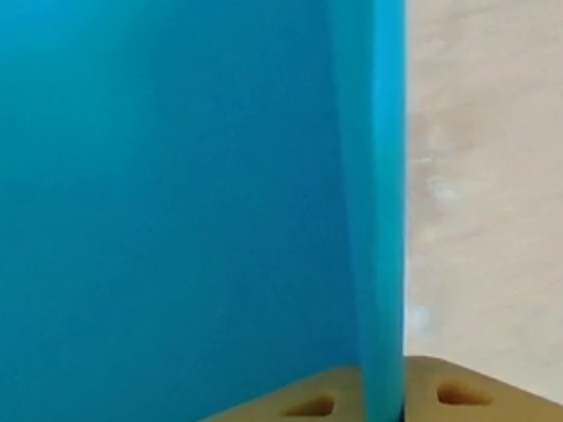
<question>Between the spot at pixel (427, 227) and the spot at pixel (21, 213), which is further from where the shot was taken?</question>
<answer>spot at pixel (427, 227)</answer>
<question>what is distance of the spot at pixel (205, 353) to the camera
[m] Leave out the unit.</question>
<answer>0.12</answer>
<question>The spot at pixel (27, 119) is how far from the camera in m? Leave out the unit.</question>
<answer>0.12</answer>
